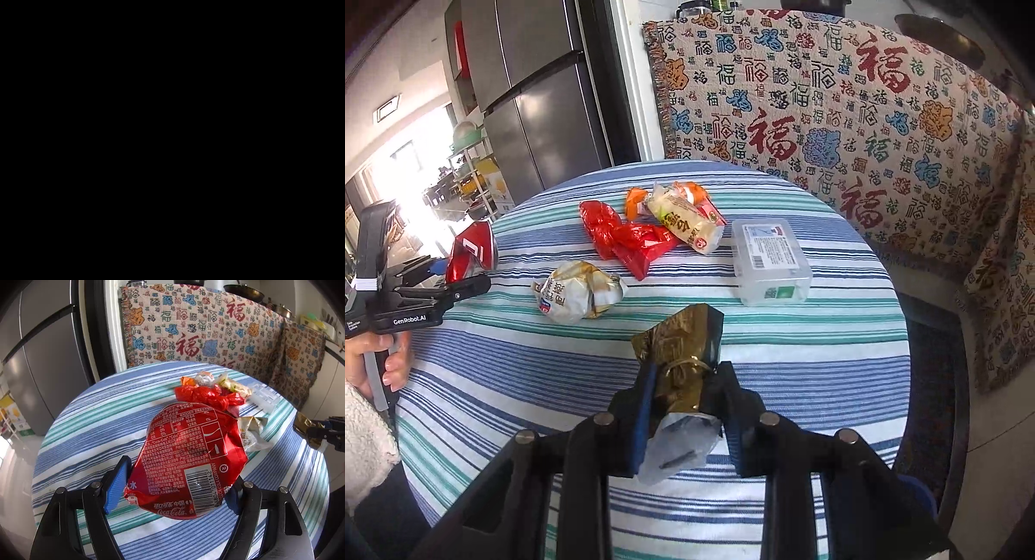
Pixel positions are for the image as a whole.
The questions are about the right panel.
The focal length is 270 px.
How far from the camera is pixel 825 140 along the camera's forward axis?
0.456 metres

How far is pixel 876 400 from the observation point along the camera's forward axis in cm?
14.8

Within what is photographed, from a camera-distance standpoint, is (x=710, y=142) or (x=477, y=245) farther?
(x=710, y=142)

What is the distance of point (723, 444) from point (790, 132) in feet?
2.027

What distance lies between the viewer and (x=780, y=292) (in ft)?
0.676

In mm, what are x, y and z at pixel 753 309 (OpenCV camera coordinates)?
(57, 10, 218)

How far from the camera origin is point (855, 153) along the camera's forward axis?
17.31 inches

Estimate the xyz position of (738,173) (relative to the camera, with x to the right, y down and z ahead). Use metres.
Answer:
(0.092, -0.211, 0.411)

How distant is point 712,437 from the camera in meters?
0.098

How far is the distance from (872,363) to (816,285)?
9.3cm

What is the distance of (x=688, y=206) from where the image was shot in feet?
0.842

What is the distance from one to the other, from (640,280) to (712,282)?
0.071m

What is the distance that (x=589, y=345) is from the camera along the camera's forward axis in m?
0.211

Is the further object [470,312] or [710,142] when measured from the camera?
[710,142]

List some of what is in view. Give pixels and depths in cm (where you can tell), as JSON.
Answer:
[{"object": "red plastic bag", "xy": [625, 237], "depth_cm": 24.0}, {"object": "patterned cloth", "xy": [841, 108], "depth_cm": 38.0}, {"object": "orange wrapper", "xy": [637, 200], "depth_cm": 32.2}, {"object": "grey fridge", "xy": [535, 87]}, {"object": "clear plastic box", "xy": [769, 263]}, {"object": "cream snack packet", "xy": [686, 219], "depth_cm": 24.8}]

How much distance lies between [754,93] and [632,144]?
35.5cm

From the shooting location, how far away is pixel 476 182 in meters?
1.351

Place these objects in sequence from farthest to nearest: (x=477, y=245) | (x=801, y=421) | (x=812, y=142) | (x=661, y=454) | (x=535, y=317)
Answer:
(x=812, y=142), (x=535, y=317), (x=477, y=245), (x=801, y=421), (x=661, y=454)
